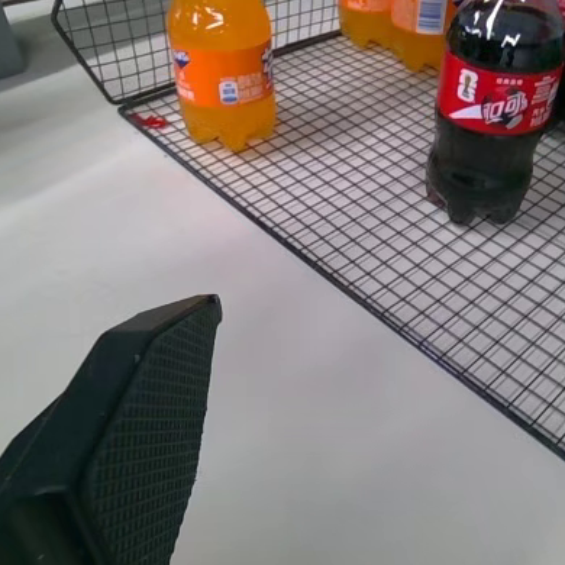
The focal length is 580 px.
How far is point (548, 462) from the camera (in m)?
0.228
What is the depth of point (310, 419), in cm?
23.6
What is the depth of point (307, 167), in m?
0.374
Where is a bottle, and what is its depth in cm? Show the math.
Pixel: (507, 34)
Endpoints: (442, 67), (556, 86)
Span in pixels = √((556 − 442)² + (86 − 67)²) = 116 px
True span ≈ 5.7 cm
Distance = focal length × true span / span in pixels = 580 × 5.7 / 116 = 28.5 cm
